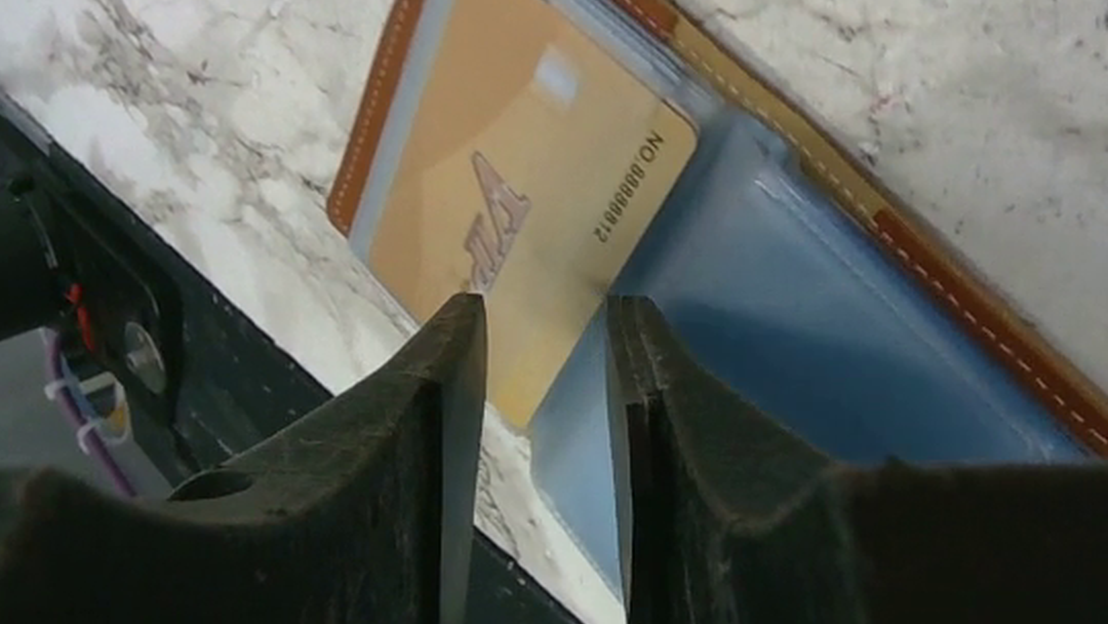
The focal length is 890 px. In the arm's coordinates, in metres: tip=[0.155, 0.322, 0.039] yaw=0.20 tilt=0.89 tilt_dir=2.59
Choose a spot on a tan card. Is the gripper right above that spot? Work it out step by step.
Tan card: at (534, 200)
Where the gripper would land: (606, 286)
Error right in the image ≈ -0.017 m
Error up in the image ≈ 0.013 m
Image right, in the arm's axes = (cos(yaw), sin(yaw)) = (cos(0.20), sin(0.20)) = (0.980, 0.199)
Image up, in the arm's axes = (-sin(yaw), cos(yaw)) = (-0.199, 0.980)
Move = error right · image right + error up · image up = -0.017 · (0.980, 0.199) + 0.013 · (-0.199, 0.980) = (-0.019, 0.009) m
Goal = tip + move = (0.155, 0.322) + (-0.019, 0.009) = (0.136, 0.331) m
Distance to move = √((-0.019)² + 0.009²) = 0.021 m
Lined up (within 0.02 m)? 0.021 ≥ 0.02, so no
